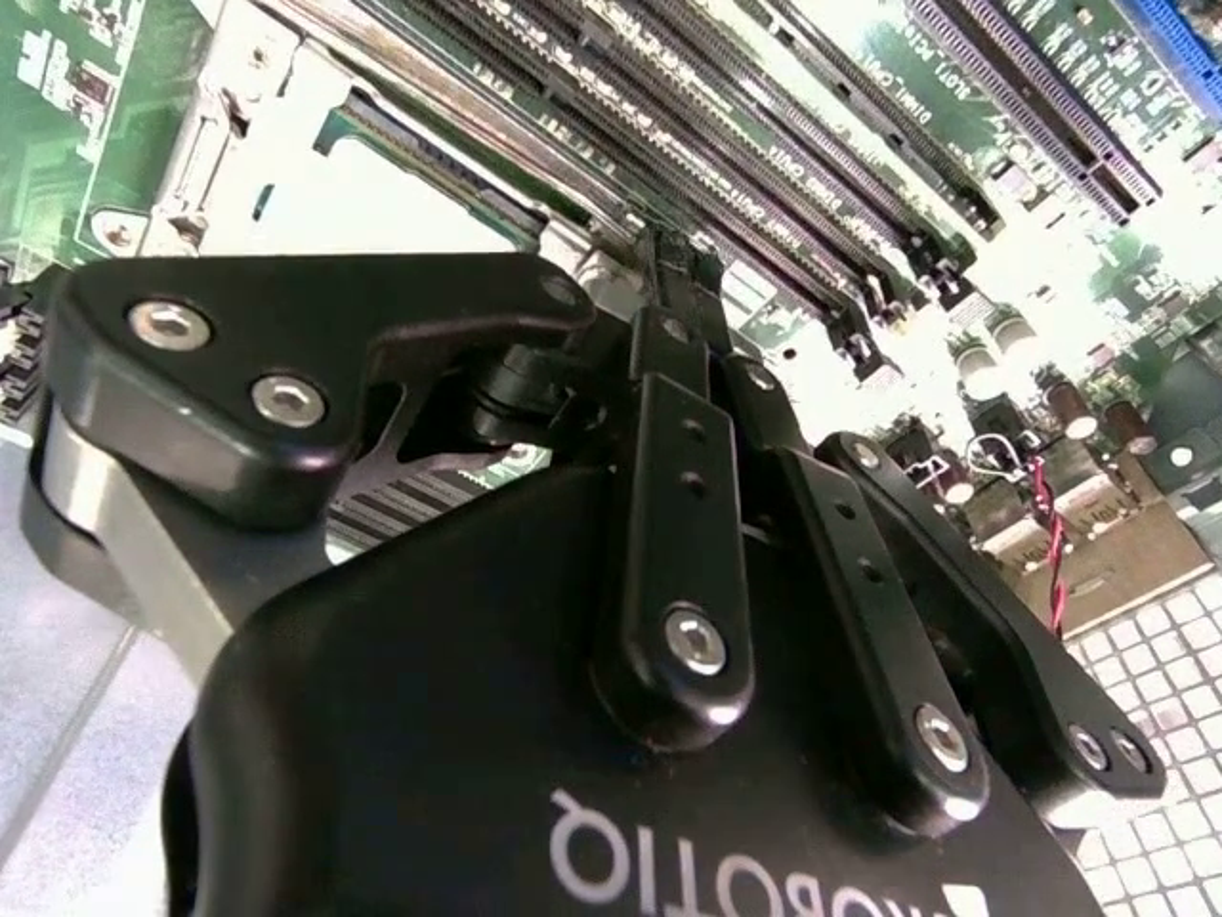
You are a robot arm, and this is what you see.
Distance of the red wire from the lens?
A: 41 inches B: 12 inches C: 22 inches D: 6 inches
D
